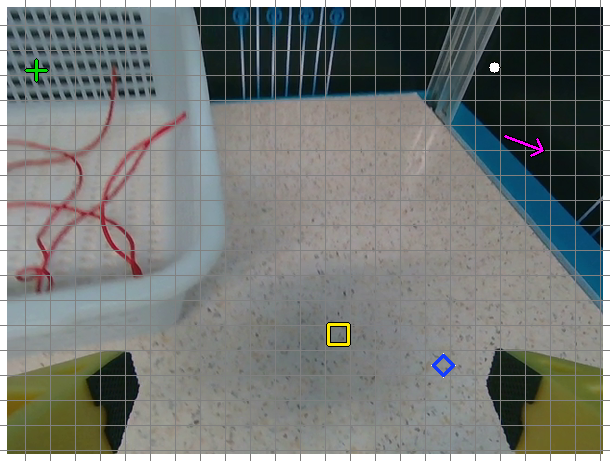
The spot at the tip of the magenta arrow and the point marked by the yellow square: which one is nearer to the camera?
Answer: The point marked by the yellow square sits closer.
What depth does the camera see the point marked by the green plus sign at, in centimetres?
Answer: Roughly 35.6 cm from the viewpoint.
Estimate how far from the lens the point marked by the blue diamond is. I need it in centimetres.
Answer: 24.6 cm from the camera.
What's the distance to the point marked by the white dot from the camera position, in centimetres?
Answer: Its depth is about 44.2 cm.
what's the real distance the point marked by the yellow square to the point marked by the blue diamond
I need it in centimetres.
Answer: Around 7.3 cm, point to point.
